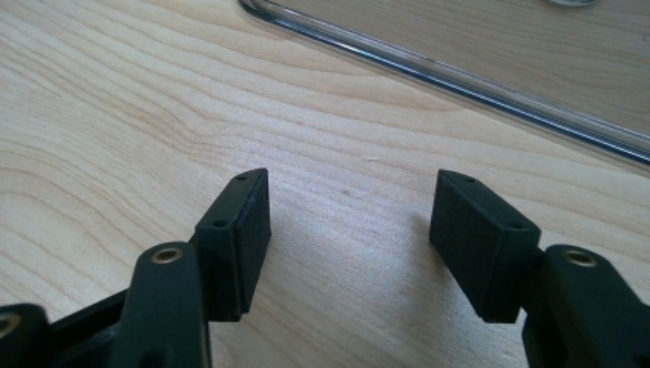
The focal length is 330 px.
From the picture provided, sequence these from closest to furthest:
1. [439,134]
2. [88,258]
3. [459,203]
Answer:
[459,203], [88,258], [439,134]

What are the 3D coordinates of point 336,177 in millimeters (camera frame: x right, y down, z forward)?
(4, -2, 118)

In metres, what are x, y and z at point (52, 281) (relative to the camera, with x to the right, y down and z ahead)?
(-0.082, 0.029, 0.099)

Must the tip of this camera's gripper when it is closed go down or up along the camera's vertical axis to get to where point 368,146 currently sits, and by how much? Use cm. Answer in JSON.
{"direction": "up", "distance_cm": 2.0}

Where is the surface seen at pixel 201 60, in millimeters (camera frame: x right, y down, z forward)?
(-54, -55, 147)

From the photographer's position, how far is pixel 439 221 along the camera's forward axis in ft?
0.31

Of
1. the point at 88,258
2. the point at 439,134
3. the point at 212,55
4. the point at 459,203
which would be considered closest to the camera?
the point at 459,203

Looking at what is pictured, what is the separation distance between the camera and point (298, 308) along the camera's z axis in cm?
9.6

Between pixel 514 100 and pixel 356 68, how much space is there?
66 millimetres

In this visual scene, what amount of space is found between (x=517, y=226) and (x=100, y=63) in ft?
0.56

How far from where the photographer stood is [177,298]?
53mm

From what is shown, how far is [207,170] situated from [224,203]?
0.159 ft

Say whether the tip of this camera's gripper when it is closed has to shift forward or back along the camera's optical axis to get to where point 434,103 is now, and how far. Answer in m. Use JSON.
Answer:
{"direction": "forward", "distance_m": 0.022}

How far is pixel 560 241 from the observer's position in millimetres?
106

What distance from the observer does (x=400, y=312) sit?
3.76 inches

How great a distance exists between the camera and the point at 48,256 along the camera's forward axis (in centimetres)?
10.3

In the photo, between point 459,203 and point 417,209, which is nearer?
point 459,203

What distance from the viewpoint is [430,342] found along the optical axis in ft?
0.30

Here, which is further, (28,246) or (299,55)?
(299,55)

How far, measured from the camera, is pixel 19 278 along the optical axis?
0.10 meters

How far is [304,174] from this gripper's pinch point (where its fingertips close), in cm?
2.0

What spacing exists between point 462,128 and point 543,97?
4.0 cm

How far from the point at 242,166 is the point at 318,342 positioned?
0.06m

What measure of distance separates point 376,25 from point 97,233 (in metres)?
0.14

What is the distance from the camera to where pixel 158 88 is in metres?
0.14

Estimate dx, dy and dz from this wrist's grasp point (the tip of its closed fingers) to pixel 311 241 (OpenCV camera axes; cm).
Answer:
(-1.3, 1.2, -0.7)
